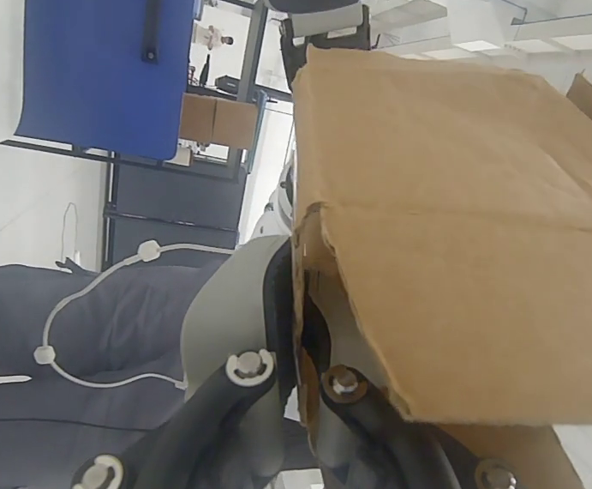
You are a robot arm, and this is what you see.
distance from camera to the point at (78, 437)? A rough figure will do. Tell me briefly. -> Around 0.7 metres.
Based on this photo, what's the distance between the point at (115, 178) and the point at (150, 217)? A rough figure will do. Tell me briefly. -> Best guess: 0.5 metres.
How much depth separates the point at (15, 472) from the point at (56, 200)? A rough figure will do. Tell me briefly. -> 2.4 metres behind.
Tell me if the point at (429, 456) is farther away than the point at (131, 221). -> No.
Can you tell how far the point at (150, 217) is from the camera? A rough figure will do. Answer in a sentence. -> The camera is 4.4 metres from the point at (150, 217).
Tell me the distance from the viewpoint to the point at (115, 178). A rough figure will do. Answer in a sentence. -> The point at (115, 178) sits about 4.2 metres away.
